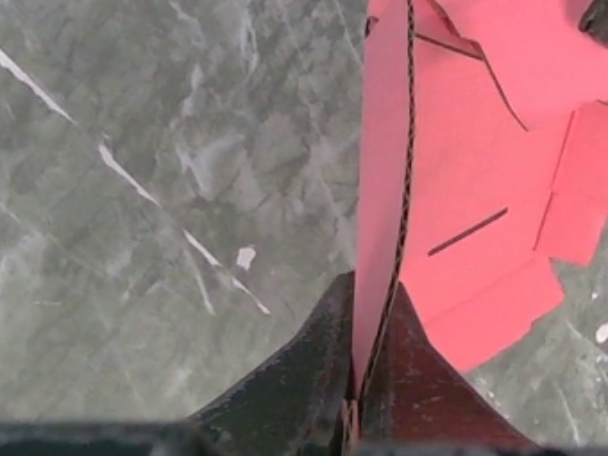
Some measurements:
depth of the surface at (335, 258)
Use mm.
285 mm or so.
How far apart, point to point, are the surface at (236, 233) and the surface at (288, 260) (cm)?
The distance is about 2.1 cm.
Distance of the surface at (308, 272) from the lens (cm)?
Close to 28.4 cm.
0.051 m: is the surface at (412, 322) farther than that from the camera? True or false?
true
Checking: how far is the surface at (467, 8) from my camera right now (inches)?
Approximately 5.6 in.
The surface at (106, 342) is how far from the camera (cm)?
It's roughly 27.8 cm from the lens.
